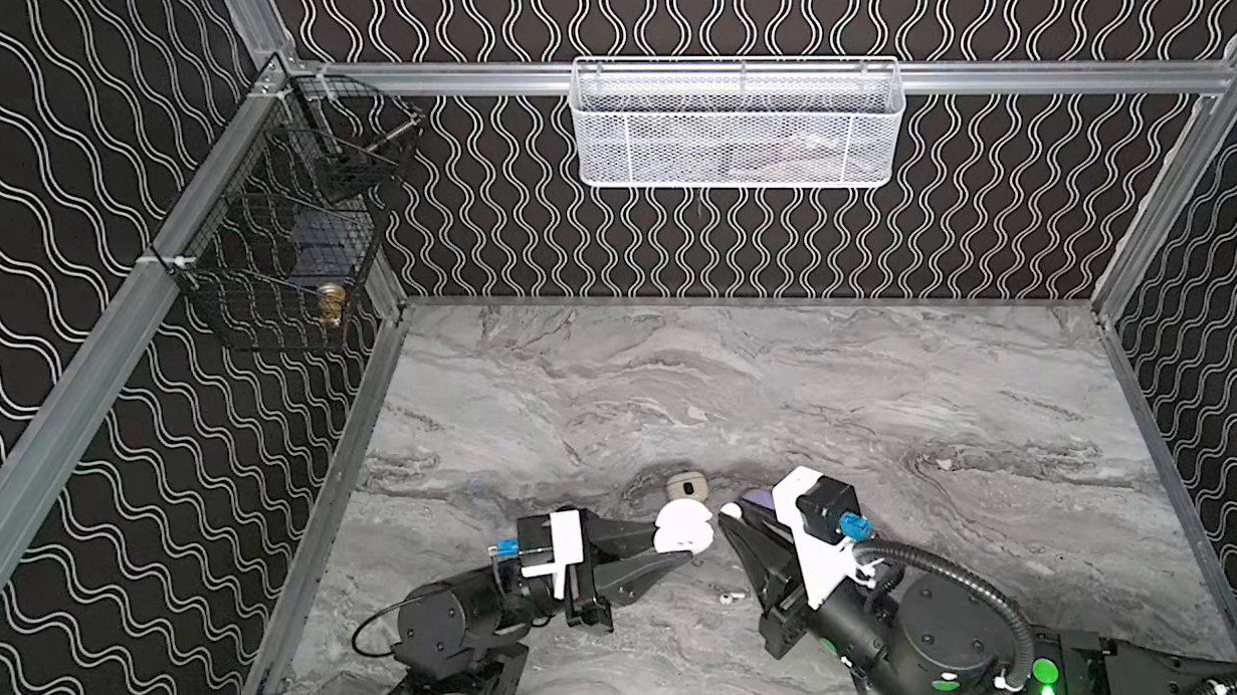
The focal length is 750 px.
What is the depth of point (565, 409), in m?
1.100
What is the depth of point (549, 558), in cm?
55.3
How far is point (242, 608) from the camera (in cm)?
88.4
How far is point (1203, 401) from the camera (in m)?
1.024
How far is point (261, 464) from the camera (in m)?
0.920
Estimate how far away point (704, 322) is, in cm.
120.5
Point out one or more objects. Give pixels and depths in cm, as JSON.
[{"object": "black wire basket", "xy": [274, 247], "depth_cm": 95.2}, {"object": "white wire mesh basket", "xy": [639, 124], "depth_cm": 103.9}]
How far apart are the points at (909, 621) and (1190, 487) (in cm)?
84.7
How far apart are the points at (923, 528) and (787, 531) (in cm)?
55.5
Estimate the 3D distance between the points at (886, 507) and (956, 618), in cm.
58.5
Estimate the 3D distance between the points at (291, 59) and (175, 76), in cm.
17.5
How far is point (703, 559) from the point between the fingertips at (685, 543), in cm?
2.1
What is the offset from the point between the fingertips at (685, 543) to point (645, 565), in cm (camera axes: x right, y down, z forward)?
-3.2, 1.4, -1.8
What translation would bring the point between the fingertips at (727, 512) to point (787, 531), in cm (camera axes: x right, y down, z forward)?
3.7, -0.5, -9.8
